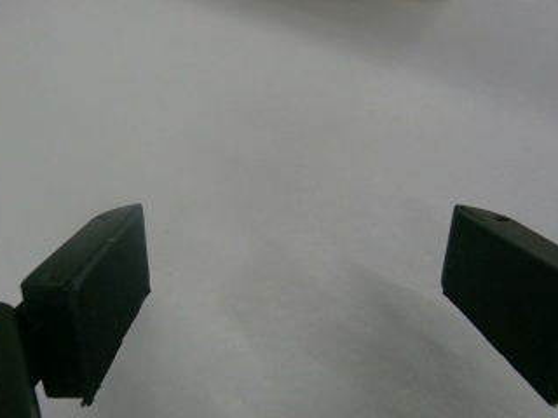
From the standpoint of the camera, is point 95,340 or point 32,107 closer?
point 95,340

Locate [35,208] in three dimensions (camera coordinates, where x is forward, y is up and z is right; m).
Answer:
(0.145, 0.000, -0.097)

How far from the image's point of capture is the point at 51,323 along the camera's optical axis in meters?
0.06

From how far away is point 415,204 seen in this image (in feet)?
0.46

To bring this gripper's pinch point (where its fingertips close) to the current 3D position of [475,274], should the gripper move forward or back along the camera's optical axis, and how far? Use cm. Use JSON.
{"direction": "back", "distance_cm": 2.5}

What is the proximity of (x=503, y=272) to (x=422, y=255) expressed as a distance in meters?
0.05

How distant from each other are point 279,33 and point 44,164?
12.9 cm

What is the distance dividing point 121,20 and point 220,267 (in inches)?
6.38

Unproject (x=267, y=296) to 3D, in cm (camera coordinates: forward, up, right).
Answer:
(12.5, -2.9, -0.4)

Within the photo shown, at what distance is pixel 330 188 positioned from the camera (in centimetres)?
14.6

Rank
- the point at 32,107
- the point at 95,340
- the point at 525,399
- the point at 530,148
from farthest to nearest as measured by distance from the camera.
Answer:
the point at 32,107
the point at 530,148
the point at 525,399
the point at 95,340

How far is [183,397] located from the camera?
110 millimetres

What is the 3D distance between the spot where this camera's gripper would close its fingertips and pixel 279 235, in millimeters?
24

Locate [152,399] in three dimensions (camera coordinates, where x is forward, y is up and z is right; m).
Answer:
(0.110, -0.057, -0.037)

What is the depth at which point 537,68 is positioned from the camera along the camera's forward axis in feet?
0.58

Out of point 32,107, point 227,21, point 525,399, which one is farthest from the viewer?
point 227,21

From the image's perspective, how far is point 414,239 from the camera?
0.13 m

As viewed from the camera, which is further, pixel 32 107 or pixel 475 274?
pixel 32 107

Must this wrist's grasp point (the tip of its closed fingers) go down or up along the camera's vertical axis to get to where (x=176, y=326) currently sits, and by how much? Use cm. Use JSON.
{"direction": "down", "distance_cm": 3.2}

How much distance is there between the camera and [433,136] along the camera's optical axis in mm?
157

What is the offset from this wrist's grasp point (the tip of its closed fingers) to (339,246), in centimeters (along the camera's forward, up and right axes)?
(2.1, -0.7, 1.8)

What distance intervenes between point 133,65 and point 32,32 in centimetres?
7.3

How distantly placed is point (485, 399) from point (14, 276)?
0.515 ft

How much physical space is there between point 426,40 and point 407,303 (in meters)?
0.13

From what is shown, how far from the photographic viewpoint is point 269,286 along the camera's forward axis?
0.13 metres

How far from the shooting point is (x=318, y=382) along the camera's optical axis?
11.2 cm

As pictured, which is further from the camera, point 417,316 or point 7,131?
point 7,131
